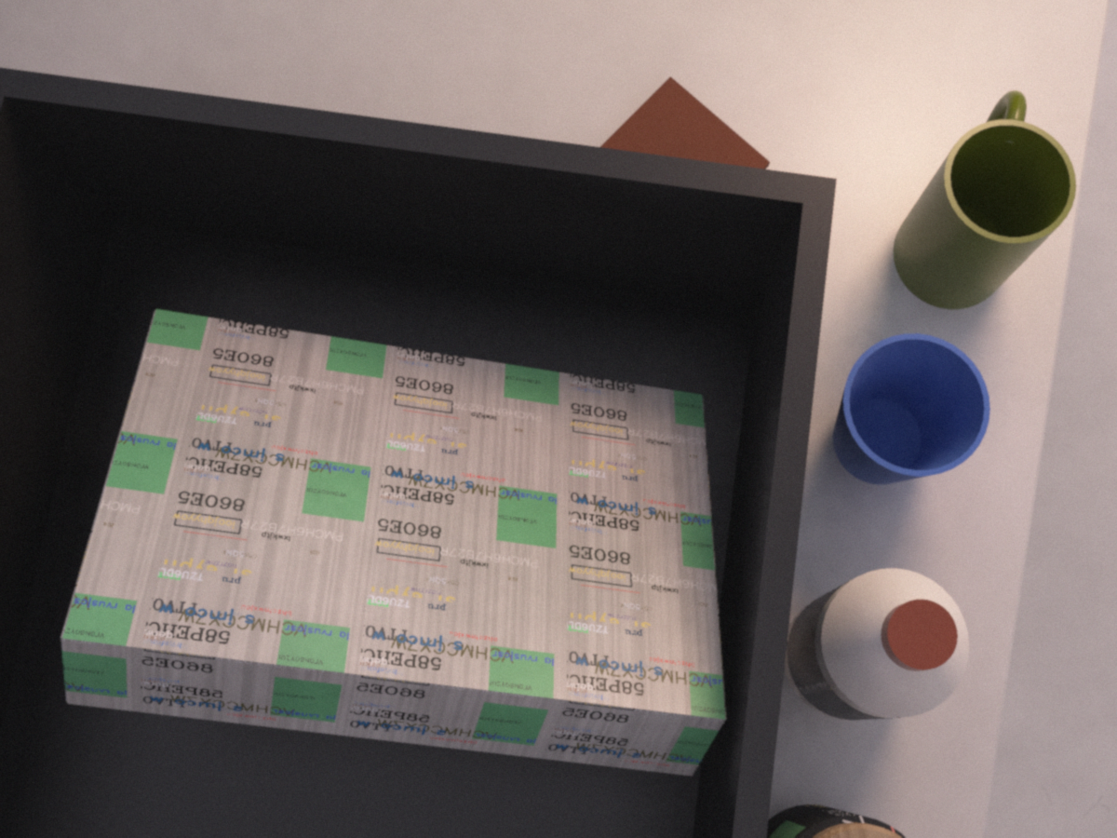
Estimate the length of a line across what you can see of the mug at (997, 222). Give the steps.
Real size ≈ 6.4 cm
Edges: (940, 166), (1029, 254)
Apparent size = √((1029 - 940)² + (254 - 166)²) = 125 px
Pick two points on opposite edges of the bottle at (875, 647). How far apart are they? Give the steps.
Real size ≈ 6.7 cm
Edges: (871, 571), (880, 718)
Apparent size = √((880 - 871)² + (718 - 571)²) = 147 px
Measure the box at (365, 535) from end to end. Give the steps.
Real size ≈ 28.4 cm
Edges: (98, 504), (715, 576)
Apparent size = √((715 - 98)² + (576 - 504)²) = 621 px
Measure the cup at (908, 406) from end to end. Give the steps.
Real size ≈ 7.6 cm
Edges: (836, 421), (986, 390)
Apparent size = √((986 - 836)² + (421 - 390)²) = 153 px
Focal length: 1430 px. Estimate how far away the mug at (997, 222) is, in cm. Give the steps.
Depth = focal length · real size / apparent size = 1430 · 6.4 / 125 = 73.2 cm
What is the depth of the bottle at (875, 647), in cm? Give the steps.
Depth = focal length · real size / apparent size = 1430 · 6.7 / 147 = 65.2 cm
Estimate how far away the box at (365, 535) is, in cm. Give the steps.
Depth = focal length · real size / apparent size = 1430 · 28.4 / 621 = 65.4 cm
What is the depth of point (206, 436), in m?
0.670
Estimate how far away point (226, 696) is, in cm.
62.0
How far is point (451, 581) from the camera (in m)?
0.646
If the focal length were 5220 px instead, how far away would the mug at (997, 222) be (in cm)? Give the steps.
Depth = focal length · real size / apparent size = 5220 · 6.4 / 125 = 267.3 cm
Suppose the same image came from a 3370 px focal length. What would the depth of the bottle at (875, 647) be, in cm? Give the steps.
Depth = focal length · real size / apparent size = 3370 · 6.7 / 147 = 153.6 cm
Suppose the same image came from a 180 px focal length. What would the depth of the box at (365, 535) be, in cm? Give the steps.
Depth = focal length · real size / apparent size = 180 · 28.4 / 621 = 8.2 cm
